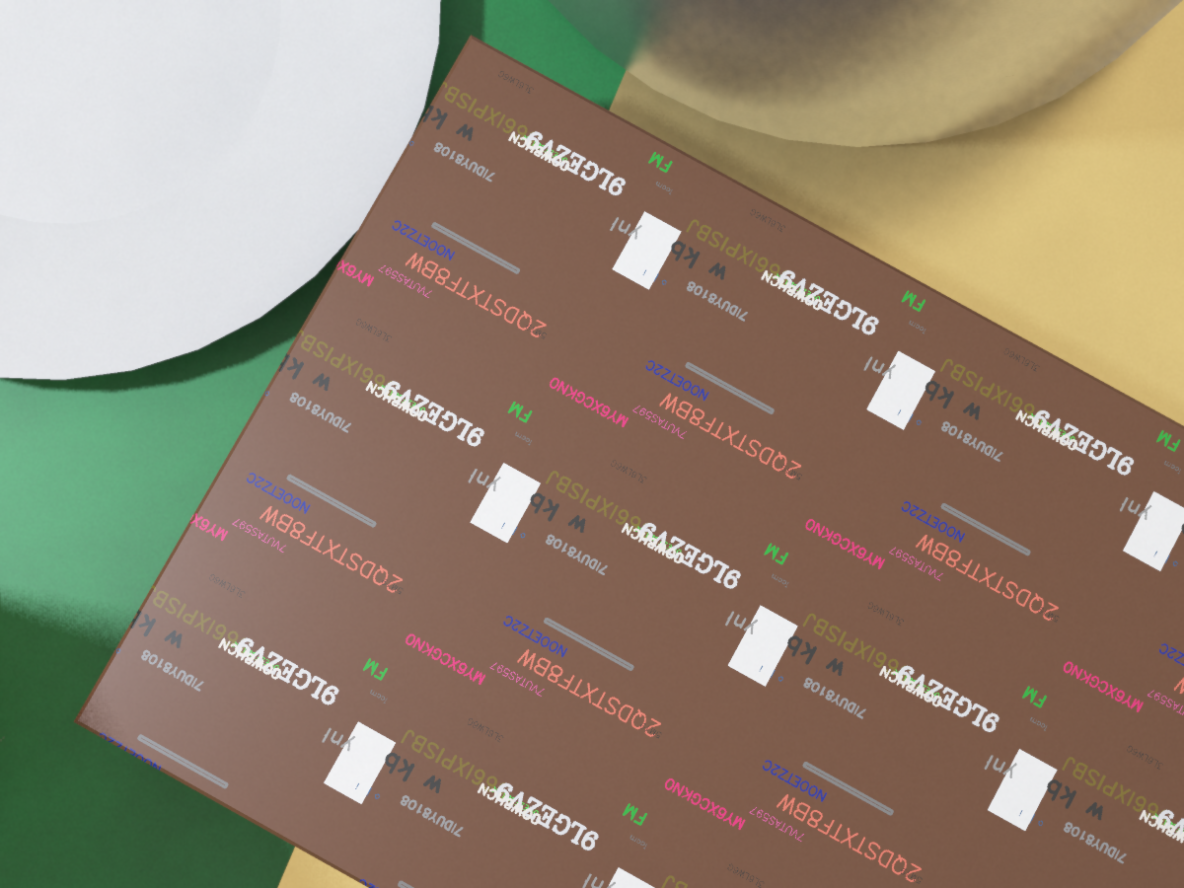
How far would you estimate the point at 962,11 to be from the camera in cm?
34.5

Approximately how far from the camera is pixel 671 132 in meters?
0.451

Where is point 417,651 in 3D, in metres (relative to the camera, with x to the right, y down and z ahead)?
(-0.035, 0.041, 0.378)

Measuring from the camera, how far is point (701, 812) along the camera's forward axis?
37.6cm

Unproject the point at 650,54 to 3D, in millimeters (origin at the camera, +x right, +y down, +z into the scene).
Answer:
(13, -87, 427)

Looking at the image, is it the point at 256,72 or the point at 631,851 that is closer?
the point at 631,851

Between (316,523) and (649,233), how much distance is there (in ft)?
0.293

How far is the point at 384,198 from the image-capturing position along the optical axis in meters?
0.387

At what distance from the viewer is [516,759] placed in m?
0.376

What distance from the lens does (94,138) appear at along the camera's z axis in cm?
44.5

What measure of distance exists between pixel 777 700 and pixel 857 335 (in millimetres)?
75

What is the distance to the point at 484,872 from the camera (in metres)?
0.374

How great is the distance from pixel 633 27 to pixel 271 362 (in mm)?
114

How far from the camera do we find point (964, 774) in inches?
14.89

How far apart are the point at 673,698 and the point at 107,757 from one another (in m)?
0.141

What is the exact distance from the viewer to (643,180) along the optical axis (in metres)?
0.388

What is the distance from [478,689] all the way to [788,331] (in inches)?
3.76

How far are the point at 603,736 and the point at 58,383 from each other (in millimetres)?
160

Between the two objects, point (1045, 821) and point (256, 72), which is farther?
point (256, 72)

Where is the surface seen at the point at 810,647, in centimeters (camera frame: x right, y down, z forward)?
(4.4, 4.1, 38.0)
